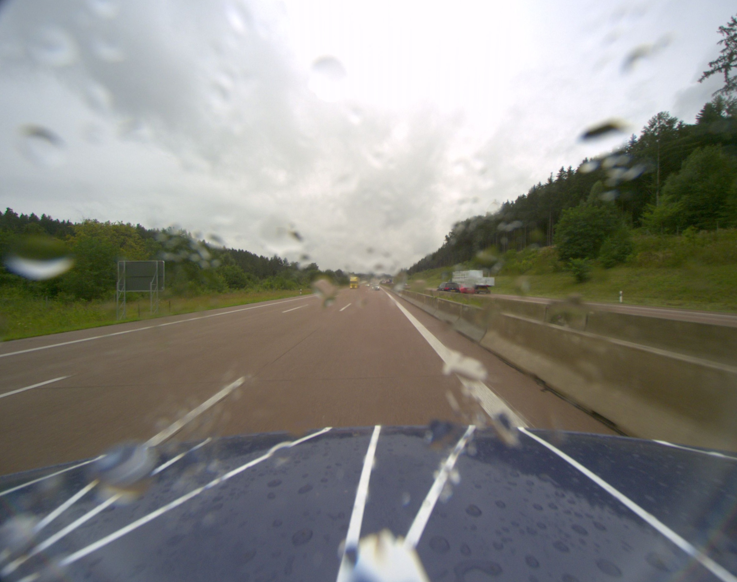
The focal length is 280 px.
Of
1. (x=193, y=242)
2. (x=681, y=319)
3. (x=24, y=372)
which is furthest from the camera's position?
(x=193, y=242)

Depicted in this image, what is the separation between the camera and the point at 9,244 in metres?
28.9

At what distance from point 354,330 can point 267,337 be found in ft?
9.57

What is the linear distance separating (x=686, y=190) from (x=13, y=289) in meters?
78.9

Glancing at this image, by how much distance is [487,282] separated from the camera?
38908 mm

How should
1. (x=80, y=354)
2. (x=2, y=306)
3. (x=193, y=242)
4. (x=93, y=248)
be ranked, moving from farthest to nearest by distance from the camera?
1. (x=193, y=242)
2. (x=93, y=248)
3. (x=2, y=306)
4. (x=80, y=354)

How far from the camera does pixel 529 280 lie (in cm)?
5221

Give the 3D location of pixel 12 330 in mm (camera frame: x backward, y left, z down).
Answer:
(-14345, 17320, 1900)

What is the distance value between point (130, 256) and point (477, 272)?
51.6 meters

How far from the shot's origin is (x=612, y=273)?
3498cm

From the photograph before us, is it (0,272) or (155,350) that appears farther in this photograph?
(0,272)

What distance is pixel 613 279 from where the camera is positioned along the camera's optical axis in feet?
108

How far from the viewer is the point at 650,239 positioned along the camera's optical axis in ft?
121

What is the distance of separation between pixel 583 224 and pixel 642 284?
60.5 feet

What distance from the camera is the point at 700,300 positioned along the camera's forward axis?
20.8 meters

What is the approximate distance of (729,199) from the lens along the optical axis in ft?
108

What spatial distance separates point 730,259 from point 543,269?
28.2m

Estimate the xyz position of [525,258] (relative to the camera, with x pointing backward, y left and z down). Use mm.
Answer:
(-69513, -40146, -8204)

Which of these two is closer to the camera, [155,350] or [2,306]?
[155,350]

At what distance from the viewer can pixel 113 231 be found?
4138cm

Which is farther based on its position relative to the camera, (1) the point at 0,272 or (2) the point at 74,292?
(2) the point at 74,292

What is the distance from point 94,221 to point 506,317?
56.5 meters

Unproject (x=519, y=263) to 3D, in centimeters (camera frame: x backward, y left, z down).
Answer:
(-6518, -3609, -661)
